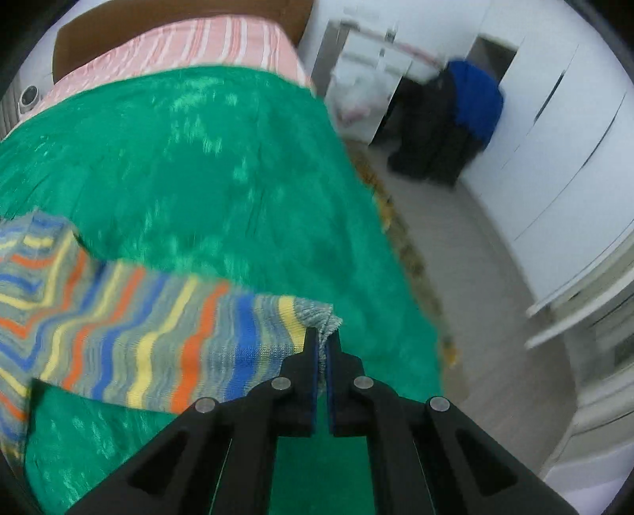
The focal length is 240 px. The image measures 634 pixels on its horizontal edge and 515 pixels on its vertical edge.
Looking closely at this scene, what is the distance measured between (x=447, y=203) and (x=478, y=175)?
1.409ft

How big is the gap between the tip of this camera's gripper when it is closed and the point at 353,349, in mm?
80

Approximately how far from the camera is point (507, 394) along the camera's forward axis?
0.79m

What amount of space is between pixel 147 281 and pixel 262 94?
0.49 m

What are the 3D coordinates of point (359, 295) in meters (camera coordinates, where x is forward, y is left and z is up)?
(0.234, -0.037, -0.025)

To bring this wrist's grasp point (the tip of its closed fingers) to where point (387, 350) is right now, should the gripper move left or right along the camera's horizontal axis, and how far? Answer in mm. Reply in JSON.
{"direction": "right", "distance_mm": 61}

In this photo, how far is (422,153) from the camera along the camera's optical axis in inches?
50.92

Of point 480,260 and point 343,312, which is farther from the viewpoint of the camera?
point 480,260

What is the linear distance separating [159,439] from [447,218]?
157.3 cm

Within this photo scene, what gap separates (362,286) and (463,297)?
1.01 m

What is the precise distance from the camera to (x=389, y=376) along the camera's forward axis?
200mm

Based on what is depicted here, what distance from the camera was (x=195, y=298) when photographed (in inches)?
6.60

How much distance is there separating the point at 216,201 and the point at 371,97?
51.52 inches

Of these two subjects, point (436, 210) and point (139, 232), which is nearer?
point (139, 232)

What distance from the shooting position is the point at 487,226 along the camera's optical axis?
55.35 inches

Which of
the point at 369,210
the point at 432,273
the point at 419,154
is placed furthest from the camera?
the point at 419,154

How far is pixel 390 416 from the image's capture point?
60 mm

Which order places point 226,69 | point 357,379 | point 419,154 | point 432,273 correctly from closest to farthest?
point 357,379 → point 226,69 → point 432,273 → point 419,154

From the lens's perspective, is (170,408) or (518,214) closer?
(170,408)

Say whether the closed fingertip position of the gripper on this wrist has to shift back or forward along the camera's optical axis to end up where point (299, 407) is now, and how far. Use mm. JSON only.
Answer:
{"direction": "back", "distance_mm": 59}

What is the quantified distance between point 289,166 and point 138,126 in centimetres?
29.5

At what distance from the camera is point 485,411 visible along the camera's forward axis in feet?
2.41

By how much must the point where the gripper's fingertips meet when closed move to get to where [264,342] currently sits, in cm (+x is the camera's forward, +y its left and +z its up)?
(1.8, 3.7, -0.9)

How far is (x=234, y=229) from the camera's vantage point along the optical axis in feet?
0.72

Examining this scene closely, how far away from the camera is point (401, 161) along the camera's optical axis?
1378 mm

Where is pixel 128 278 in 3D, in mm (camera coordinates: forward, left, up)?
(155, 158, -7)

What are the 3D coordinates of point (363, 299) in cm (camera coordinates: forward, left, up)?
(23.5, -4.1, -2.8)
